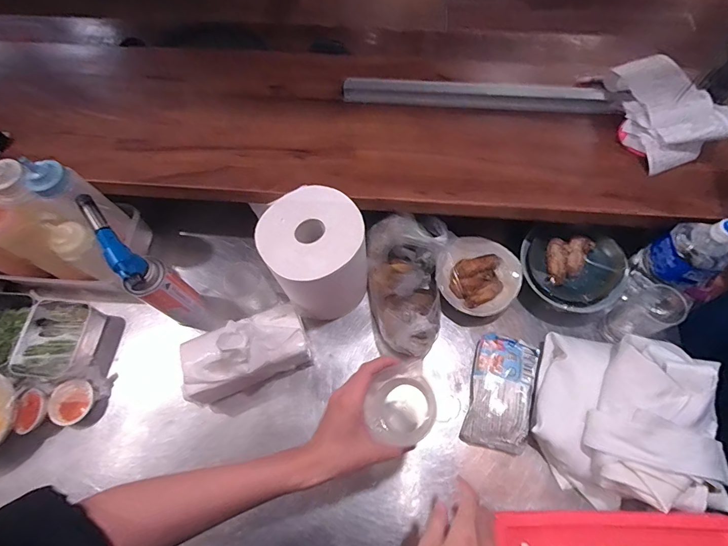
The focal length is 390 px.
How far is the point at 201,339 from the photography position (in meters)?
0.644

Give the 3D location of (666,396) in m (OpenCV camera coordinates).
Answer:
(0.415, 0.170, 0.535)

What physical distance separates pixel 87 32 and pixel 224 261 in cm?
95.5

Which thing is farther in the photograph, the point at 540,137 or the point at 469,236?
the point at 469,236

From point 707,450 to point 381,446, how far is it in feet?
1.433

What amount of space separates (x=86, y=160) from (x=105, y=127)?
11.1 centimetres

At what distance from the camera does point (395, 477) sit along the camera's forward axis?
24.56 inches

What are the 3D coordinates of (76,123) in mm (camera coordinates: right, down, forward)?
(-538, -279, 744)

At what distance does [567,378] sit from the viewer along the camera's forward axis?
588 mm

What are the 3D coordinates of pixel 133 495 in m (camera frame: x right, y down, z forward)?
(-0.236, 0.228, 0.399)

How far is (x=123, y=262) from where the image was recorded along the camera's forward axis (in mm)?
541

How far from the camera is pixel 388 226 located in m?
0.667

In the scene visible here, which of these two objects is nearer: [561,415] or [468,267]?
[561,415]

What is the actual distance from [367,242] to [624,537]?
1.753ft

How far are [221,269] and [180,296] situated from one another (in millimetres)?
140

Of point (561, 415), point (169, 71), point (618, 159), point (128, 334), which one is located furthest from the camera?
point (169, 71)

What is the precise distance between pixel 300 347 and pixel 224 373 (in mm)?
123

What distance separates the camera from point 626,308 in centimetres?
66.3

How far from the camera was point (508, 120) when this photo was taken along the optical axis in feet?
2.214

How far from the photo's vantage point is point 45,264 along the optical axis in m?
0.734

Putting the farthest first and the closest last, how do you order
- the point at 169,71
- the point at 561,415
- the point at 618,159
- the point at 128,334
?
the point at 169,71 > the point at 128,334 > the point at 618,159 > the point at 561,415

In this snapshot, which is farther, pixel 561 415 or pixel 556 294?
pixel 556 294

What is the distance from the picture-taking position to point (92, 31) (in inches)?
46.91
